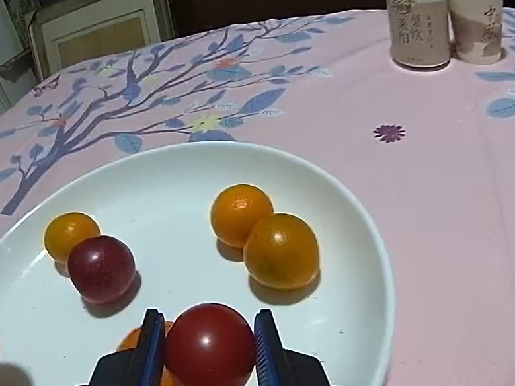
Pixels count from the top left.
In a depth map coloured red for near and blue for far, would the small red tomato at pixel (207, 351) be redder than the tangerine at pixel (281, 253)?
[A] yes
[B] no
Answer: A
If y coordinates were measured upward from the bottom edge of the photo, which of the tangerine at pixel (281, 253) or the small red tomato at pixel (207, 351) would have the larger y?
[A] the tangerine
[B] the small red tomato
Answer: A
